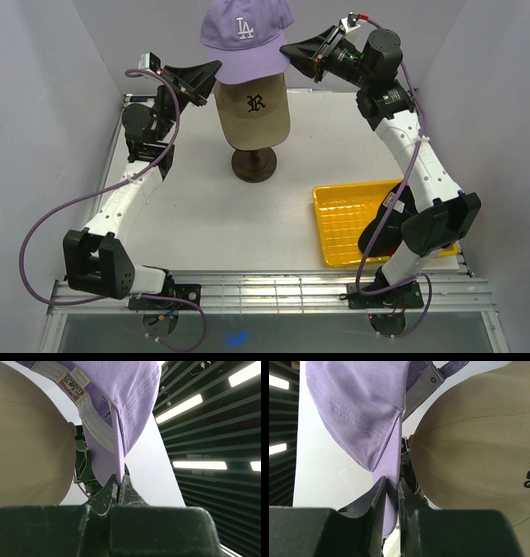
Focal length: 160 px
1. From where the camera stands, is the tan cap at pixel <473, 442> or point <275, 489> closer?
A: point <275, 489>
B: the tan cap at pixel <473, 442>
B
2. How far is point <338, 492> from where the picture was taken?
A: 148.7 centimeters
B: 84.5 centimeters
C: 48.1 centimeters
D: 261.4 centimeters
B
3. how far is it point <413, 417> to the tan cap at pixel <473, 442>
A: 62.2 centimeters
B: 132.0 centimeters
A
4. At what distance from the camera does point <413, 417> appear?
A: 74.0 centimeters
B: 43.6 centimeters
A
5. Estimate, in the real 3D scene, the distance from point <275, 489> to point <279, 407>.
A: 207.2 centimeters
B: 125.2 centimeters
B
